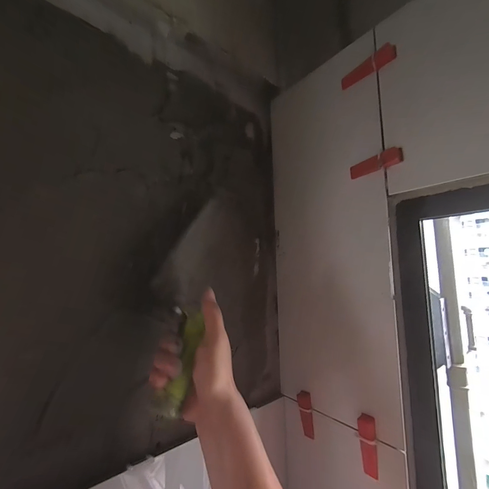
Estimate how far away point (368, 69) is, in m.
0.392
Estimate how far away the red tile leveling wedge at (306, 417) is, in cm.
45.6
